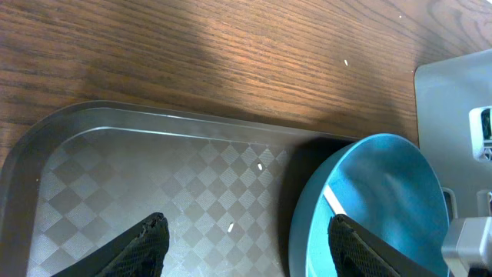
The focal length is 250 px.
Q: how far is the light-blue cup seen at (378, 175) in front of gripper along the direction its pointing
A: 15.9 centimeters
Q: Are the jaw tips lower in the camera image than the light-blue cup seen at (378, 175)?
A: yes
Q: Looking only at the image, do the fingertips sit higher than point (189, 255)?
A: yes
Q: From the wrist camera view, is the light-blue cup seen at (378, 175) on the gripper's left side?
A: no
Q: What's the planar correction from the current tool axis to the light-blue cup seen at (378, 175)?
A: right: 14.5 centimeters, down: 8.6 centimeters
